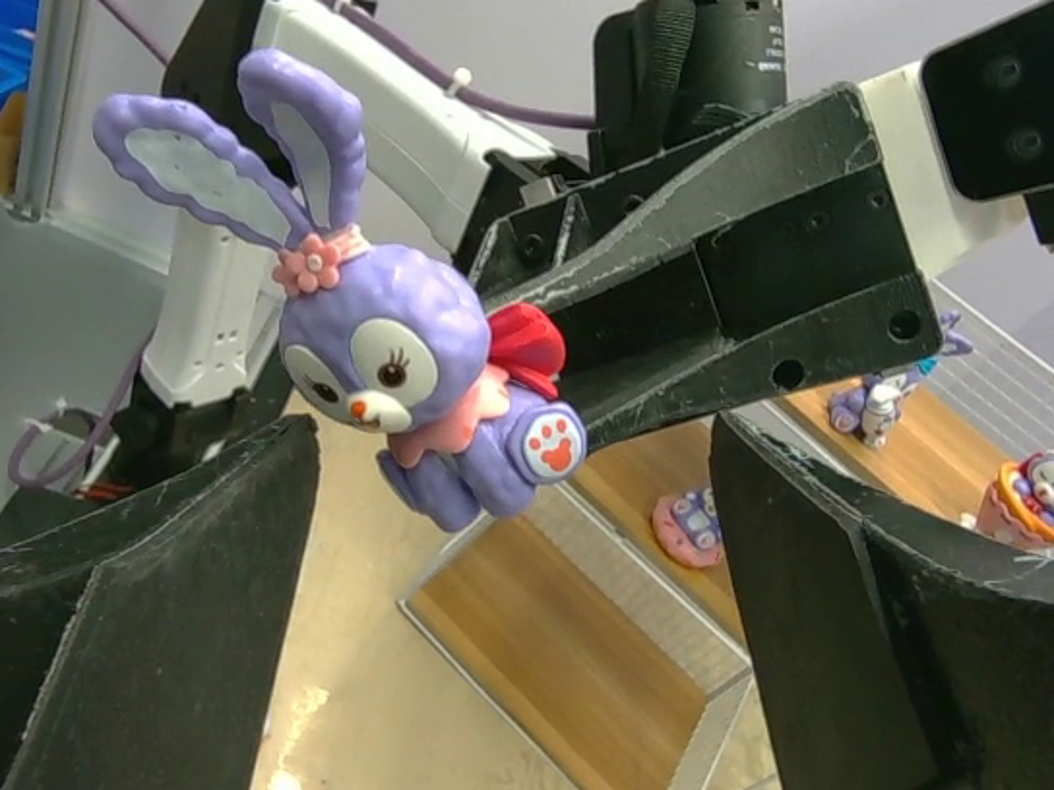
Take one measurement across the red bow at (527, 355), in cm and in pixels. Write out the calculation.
True size ≈ 1.4 cm
Opposite edges: (527, 304), (527, 386)
Size in pixels = 386 - 304 = 82 px
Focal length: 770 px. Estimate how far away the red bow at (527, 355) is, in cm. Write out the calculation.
Depth = focal length * true size / size in pixels = 770 * 1.4 / 82 = 13.1 cm
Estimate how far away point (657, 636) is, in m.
0.813
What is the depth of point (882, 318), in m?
0.184
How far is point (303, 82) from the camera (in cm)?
10.1
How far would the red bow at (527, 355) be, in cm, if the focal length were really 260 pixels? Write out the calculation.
Depth = focal length * true size / size in pixels = 260 * 1.4 / 82 = 4.4 cm
